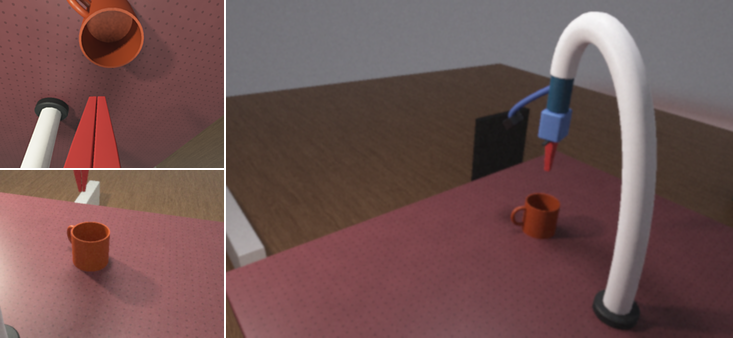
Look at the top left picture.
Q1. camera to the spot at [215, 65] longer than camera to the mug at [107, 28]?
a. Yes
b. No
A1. a

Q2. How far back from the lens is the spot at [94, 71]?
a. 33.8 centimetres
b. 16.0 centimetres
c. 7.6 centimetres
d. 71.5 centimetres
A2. a

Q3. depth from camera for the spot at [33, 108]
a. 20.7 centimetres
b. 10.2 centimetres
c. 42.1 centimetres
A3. c

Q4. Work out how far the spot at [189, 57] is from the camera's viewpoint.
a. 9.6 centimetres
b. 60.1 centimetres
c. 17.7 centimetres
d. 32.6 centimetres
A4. d

